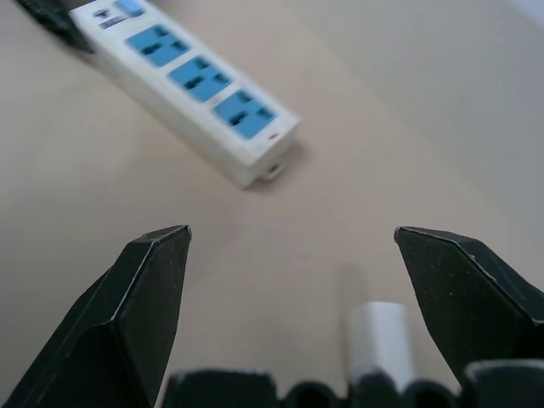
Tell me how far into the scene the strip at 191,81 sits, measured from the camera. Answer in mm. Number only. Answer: 235
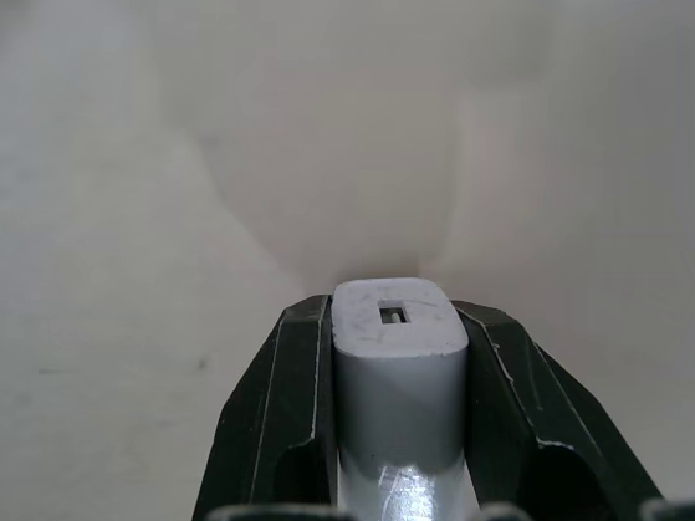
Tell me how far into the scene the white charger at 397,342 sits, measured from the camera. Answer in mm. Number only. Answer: 77
